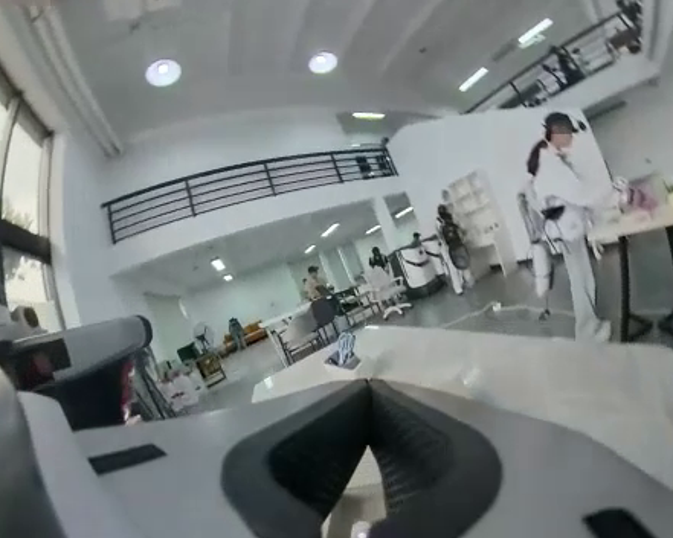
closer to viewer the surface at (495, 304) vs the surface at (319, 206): The surface at (495, 304).
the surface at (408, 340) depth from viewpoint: 74 centimetres.
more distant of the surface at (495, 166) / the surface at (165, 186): The surface at (165, 186).
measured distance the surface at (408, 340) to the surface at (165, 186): 482 centimetres.
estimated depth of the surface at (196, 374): 353 centimetres.
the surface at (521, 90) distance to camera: 307 centimetres.
